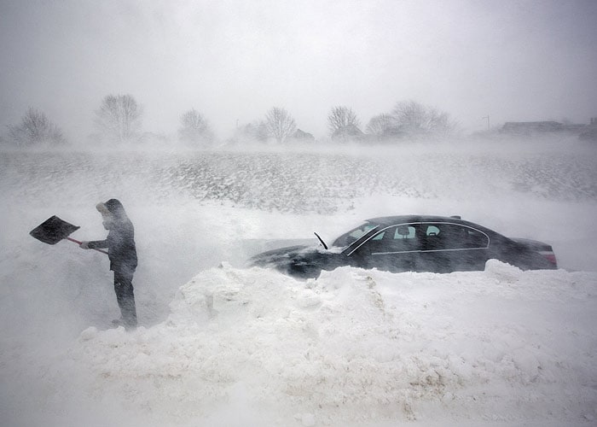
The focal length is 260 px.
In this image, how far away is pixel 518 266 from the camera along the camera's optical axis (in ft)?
13.8

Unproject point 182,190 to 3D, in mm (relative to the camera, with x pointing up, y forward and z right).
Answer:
(1023, 11555, -5231)

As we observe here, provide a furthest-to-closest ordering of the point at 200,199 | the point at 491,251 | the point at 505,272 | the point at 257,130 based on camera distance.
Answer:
1. the point at 257,130
2. the point at 200,199
3. the point at 491,251
4. the point at 505,272

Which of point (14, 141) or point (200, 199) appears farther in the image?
point (14, 141)

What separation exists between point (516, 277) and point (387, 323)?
204 centimetres

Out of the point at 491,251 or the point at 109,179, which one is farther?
the point at 109,179

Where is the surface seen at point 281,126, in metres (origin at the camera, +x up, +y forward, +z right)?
(12.11, 35.72, -2.45)

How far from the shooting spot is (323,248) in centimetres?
442

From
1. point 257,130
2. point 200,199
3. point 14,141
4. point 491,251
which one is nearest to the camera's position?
point 491,251

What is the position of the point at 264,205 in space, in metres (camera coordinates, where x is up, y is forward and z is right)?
(0.34, 10.69, -1.41)

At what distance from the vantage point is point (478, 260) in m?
4.20

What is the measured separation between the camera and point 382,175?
14.2 metres

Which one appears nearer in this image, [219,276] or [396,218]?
[219,276]

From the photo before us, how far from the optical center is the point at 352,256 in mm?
4059

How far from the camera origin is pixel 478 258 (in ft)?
13.8

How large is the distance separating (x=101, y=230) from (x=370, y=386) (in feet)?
23.8

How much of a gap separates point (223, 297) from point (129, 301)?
1656mm

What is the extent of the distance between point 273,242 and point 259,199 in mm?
4152

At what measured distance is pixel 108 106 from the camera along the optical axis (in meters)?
16.2

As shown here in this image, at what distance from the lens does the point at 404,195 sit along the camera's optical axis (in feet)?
40.1

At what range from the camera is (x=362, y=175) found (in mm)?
14125

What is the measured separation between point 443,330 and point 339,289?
1116 mm

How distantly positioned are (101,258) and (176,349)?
380 centimetres
